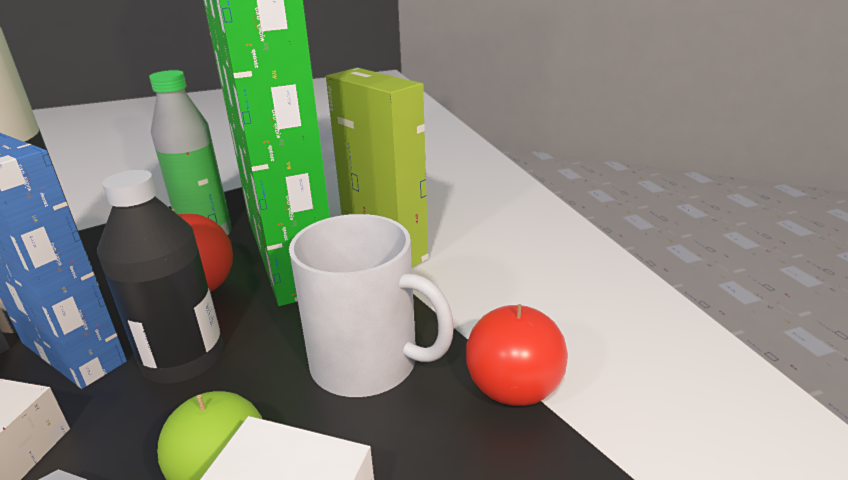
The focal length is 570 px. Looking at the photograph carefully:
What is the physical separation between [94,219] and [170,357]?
0.341 metres

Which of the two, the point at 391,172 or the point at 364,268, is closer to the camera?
the point at 364,268

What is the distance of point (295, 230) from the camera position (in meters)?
0.478

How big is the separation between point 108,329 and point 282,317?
0.430 ft

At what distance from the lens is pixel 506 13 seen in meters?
2.834

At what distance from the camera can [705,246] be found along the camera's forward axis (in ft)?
7.255

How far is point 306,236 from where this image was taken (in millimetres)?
411

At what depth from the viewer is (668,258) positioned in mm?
2145

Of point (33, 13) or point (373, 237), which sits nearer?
point (373, 237)

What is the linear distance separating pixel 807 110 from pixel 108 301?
2851mm

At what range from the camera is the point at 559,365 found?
0.371 meters

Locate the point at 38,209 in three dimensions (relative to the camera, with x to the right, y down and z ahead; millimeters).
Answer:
(-246, -19, 366)

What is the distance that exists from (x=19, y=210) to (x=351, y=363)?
230mm

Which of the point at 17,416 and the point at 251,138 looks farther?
the point at 251,138

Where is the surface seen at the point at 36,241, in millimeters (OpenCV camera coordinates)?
(-250, 1, 370)

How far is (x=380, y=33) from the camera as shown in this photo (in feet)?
3.947

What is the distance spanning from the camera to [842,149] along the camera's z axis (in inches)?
98.88
